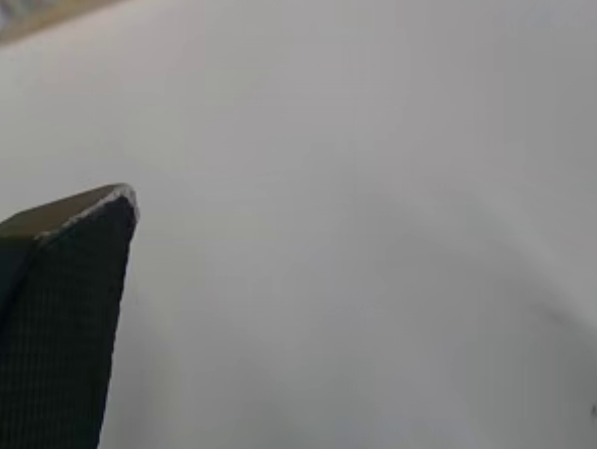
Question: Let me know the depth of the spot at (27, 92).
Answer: 0.182 metres

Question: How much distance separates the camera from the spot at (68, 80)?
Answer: 0.182 metres

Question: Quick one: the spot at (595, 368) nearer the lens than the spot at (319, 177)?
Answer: Yes

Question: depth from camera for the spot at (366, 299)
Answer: 0.144 metres

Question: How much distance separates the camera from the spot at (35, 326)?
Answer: 0.074 metres

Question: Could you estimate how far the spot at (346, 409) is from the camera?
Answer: 0.134 metres

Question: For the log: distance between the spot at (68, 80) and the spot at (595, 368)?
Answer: 0.125 metres

